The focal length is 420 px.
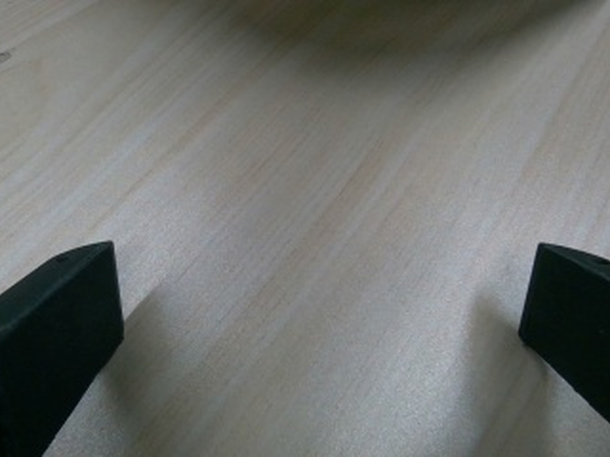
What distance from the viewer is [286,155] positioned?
0.398ft

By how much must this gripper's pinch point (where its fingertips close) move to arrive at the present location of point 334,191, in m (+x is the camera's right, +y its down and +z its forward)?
(0.009, -0.006, 0.009)

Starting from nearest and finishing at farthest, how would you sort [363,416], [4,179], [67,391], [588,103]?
[67,391], [363,416], [4,179], [588,103]

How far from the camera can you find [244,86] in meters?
0.133

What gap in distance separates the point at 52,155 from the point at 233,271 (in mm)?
66

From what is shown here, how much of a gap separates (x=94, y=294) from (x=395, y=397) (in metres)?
0.067

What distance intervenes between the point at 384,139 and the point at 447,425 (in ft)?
0.256

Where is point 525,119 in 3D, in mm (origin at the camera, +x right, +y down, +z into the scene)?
(69, -34, 132)

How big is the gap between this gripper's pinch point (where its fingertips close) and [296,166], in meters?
0.018

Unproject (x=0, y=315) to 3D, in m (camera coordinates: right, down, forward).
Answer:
(-0.042, 0.012, 0.055)

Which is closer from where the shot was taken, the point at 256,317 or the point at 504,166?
the point at 256,317

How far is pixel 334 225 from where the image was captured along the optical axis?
112mm

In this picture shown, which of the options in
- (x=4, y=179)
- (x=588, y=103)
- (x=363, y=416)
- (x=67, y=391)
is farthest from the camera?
(x=588, y=103)

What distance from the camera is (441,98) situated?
13.4cm

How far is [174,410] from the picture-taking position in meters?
0.090

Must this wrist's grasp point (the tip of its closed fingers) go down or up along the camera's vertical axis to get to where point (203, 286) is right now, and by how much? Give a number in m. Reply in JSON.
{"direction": "down", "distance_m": 0.019}

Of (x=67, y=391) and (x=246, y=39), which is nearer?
(x=67, y=391)

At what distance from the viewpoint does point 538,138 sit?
129mm

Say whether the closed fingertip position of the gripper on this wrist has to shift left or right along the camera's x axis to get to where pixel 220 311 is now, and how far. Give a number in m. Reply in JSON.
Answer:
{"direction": "left", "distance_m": 0.020}

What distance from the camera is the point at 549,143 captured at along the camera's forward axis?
12.8 cm

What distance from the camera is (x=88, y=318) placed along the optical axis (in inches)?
2.75

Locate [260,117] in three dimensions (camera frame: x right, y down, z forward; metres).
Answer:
(-0.014, -0.034, 0.127)

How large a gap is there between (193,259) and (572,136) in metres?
0.119

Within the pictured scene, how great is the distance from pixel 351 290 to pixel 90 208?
0.242 ft

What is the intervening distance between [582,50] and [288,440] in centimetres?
15.8

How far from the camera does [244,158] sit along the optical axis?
0.394 ft

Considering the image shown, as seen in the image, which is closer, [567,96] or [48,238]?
[48,238]
